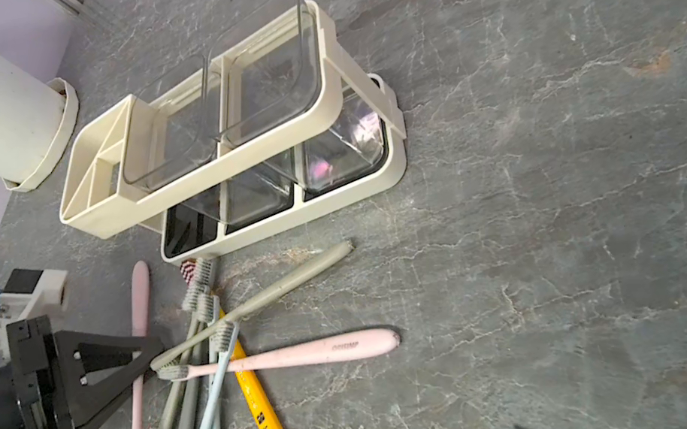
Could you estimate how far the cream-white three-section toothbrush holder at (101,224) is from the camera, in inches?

13.7 inches

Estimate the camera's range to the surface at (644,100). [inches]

11.0 inches

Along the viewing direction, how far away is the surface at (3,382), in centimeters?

30.5 centimeters

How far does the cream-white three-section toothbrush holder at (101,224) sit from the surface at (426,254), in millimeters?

228 millimeters

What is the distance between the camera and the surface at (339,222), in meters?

0.360 meters

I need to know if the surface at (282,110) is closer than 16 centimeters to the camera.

No

